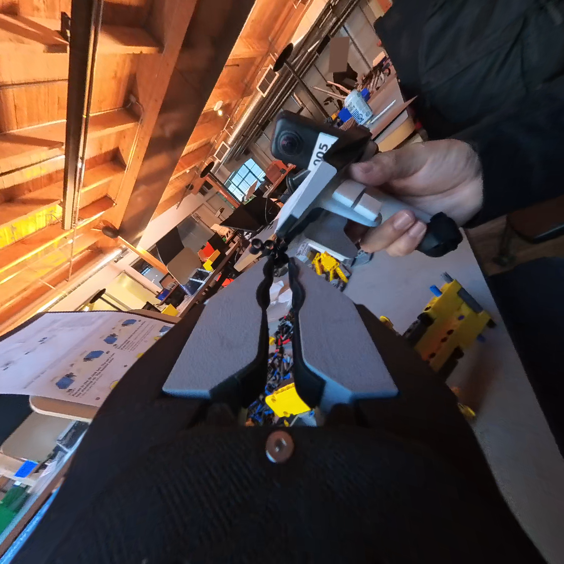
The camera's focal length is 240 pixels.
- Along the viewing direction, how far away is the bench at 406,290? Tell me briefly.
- About 11.1 inches from the camera.
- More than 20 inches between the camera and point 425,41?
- Yes.
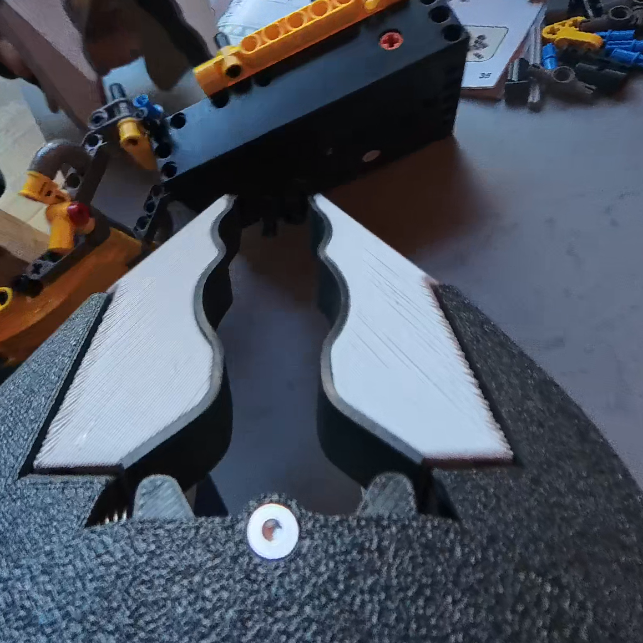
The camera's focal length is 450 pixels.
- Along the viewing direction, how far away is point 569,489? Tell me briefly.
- About 2.7 inches from the camera.
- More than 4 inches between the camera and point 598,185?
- Yes.
